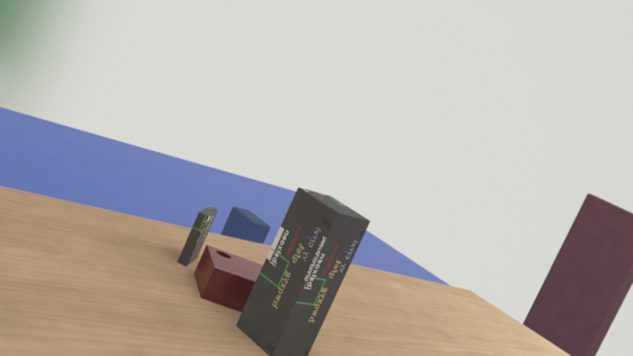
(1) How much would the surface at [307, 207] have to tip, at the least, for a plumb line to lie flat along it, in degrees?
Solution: 0 degrees
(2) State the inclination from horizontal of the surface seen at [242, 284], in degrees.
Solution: 90 degrees
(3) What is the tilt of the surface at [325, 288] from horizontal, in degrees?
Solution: 90 degrees
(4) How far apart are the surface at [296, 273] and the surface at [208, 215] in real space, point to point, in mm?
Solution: 179 mm
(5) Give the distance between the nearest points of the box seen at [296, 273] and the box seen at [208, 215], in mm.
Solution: 130 mm
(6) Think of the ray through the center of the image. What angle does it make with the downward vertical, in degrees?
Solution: 82 degrees
